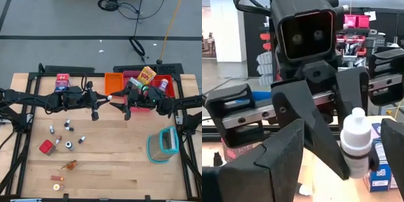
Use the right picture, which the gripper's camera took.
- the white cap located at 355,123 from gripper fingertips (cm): 1.1
